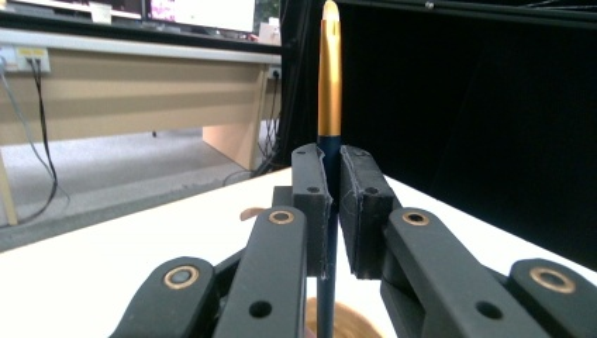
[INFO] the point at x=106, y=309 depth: 0.22 m.
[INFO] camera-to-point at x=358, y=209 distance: 0.08 m.
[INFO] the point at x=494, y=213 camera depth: 1.01 m.
